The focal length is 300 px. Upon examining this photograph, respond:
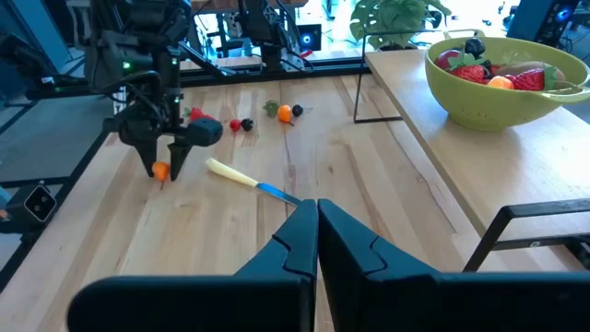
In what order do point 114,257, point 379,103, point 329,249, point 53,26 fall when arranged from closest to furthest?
point 329,249 < point 114,257 < point 379,103 < point 53,26

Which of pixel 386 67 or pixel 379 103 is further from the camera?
pixel 379 103

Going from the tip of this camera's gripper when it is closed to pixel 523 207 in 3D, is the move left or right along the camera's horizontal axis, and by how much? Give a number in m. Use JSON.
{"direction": "right", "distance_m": 0.160}

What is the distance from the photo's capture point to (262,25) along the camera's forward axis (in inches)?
26.90

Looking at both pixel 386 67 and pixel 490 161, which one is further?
pixel 386 67

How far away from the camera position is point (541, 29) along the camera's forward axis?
2077 millimetres

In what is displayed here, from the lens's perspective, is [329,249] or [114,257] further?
[114,257]

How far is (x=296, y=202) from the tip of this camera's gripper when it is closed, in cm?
35.3

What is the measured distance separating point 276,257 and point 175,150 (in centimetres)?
44.7

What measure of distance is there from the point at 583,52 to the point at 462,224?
9.556 ft

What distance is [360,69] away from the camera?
0.760 metres

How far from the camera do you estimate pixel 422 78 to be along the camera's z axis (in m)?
0.445

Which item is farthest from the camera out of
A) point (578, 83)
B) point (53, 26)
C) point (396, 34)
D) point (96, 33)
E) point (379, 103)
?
point (53, 26)

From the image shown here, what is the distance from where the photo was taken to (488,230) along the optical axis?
0.232 metres

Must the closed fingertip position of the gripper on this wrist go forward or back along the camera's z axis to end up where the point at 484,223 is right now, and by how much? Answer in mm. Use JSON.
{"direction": "forward", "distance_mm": 135}

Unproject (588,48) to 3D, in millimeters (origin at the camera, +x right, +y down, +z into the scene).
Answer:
(2286, -900, 2301)

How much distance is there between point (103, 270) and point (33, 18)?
3.050m

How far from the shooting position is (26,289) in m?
0.369

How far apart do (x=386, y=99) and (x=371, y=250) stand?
674 mm

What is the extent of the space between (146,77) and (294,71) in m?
0.450

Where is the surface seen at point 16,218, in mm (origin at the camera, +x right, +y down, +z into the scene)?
(-387, 74, 414)

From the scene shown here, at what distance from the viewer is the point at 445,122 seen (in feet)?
1.169

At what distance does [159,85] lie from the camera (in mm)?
417

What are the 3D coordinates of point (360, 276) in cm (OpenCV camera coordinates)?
(1.4, 2.4, 6.3)

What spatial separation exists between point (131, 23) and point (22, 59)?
1.648ft

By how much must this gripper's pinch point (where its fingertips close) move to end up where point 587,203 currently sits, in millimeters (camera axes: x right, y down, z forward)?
(220, 12, 123)

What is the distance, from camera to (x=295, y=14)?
76.1 cm
